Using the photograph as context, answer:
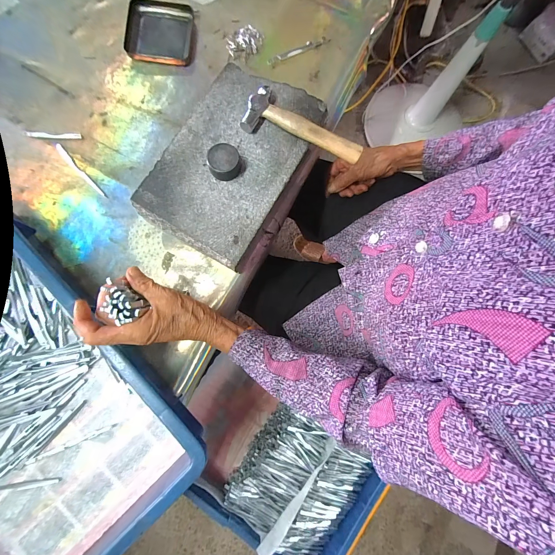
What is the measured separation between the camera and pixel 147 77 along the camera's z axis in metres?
0.42

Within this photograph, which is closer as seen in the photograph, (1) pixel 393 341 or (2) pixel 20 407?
(1) pixel 393 341

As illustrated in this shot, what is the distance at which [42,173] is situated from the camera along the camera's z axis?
1.274 ft

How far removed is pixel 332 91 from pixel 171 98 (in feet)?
0.84

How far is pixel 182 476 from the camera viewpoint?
0.26 meters

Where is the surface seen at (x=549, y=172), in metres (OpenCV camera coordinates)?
(0.185, -0.071, 0.181)

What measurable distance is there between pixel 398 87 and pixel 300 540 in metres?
1.46

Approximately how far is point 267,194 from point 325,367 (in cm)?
21.3

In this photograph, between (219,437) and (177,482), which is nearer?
(177,482)

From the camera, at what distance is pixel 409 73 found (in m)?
1.05

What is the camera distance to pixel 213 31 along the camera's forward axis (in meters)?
0.44

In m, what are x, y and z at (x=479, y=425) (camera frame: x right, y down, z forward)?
(0.126, 0.092, 0.165)

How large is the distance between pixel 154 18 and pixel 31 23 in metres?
0.21

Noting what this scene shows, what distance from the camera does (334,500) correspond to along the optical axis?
539mm

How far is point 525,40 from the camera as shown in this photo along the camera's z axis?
44.91 inches

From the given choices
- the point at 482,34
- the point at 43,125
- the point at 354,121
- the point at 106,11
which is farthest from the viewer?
the point at 354,121

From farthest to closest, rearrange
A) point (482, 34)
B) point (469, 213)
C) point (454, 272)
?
point (482, 34), point (469, 213), point (454, 272)

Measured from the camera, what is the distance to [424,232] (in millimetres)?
264

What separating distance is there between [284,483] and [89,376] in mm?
427

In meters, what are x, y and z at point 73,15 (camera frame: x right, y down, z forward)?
(-0.342, -0.439, 0.445)

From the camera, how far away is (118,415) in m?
0.33

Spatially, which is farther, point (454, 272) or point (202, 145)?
point (202, 145)

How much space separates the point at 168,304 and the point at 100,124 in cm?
33.2
